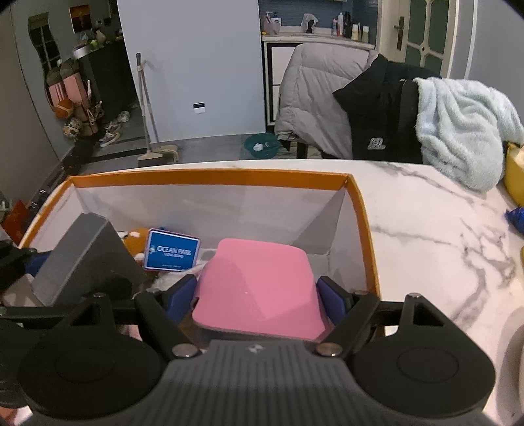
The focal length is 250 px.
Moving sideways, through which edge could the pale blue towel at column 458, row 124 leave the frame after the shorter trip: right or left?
right
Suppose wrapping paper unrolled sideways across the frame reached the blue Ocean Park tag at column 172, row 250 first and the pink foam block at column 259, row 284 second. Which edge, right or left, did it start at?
left
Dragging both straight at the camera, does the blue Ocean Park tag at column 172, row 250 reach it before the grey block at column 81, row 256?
no
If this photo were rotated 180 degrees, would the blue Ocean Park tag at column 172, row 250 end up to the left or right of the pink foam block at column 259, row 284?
right
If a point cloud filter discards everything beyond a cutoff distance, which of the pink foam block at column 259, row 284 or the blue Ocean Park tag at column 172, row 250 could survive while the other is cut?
the pink foam block
